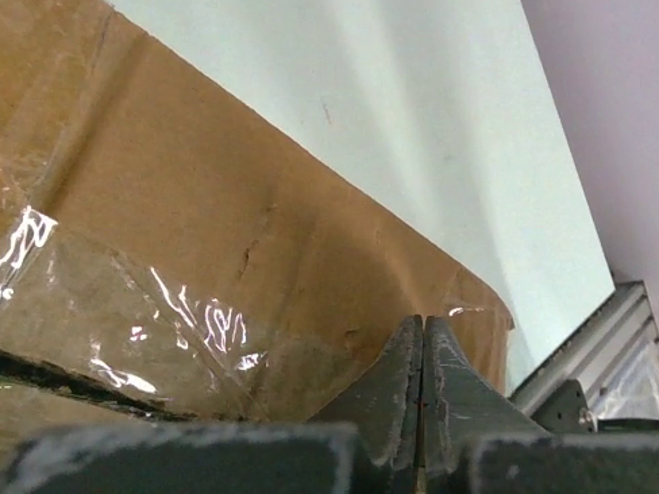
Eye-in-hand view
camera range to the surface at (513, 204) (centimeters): 52.9
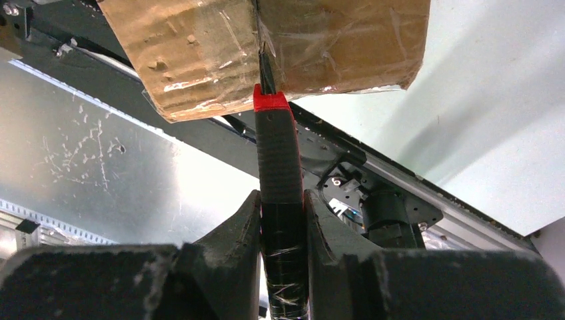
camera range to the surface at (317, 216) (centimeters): 10.3
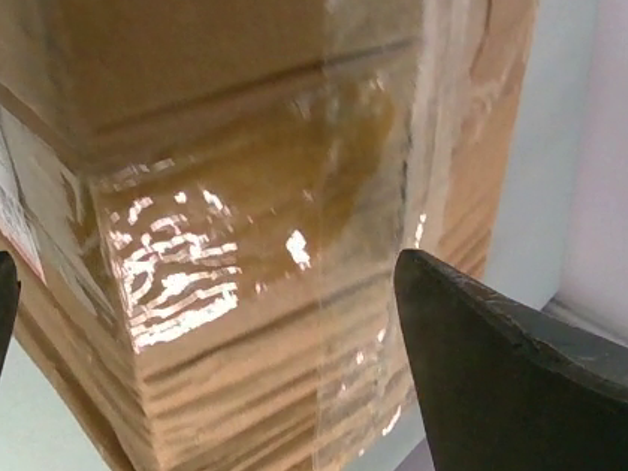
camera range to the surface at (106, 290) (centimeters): 12.0
